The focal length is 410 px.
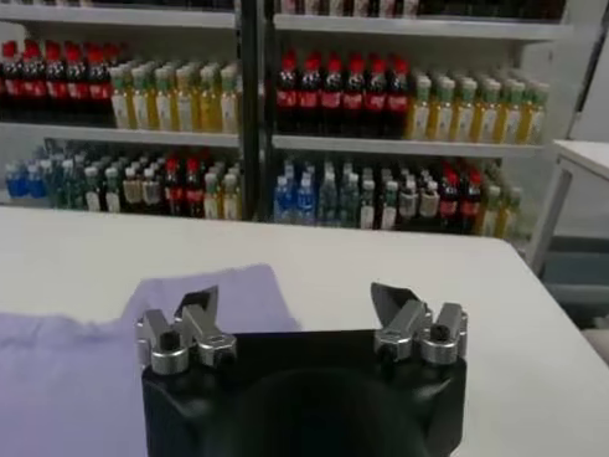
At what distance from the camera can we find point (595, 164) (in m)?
1.02

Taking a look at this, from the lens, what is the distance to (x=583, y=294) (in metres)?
1.39

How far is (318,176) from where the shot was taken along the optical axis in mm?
1527

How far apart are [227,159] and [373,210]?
0.59 metres

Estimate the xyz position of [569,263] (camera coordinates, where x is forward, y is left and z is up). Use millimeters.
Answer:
(2151, -1402, -187)

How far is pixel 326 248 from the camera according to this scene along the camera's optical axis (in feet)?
1.88

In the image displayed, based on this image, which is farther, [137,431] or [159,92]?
[159,92]

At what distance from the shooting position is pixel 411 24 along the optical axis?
121.9 cm

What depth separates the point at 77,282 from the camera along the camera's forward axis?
1.578 ft

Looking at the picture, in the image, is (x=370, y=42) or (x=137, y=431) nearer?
(x=137, y=431)

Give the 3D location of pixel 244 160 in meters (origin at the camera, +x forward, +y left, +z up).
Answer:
(1.305, 0.188, 0.213)

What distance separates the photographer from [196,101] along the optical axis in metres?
1.36

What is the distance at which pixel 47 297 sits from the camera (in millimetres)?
455

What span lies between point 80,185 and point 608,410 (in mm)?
1590

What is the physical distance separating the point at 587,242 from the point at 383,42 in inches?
63.39

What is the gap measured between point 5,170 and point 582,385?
1771 mm

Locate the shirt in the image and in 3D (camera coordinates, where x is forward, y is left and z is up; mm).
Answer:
(29, 371), at (360, 244, -127)
